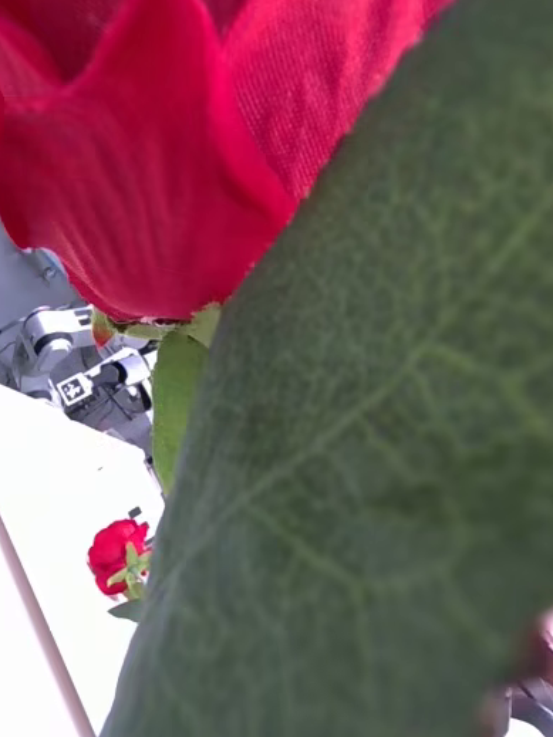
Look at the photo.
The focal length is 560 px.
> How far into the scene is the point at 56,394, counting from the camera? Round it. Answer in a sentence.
The point at 56,394 sits 2.1 m from the camera.
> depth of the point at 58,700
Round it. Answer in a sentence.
By my estimate, the point at 58,700 is 0.5 m from the camera.
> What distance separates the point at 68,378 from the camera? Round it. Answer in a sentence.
By my estimate, the point at 68,378 is 1.9 m from the camera.
